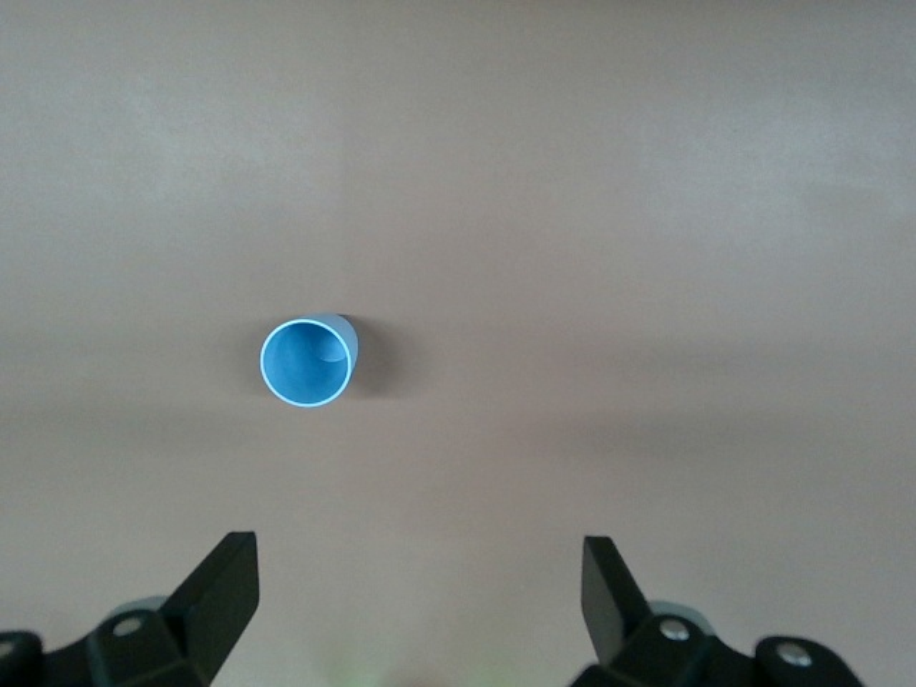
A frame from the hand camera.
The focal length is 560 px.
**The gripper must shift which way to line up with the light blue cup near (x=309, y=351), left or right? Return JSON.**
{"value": "left"}

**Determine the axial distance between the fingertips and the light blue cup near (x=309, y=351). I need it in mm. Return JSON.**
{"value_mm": 413}

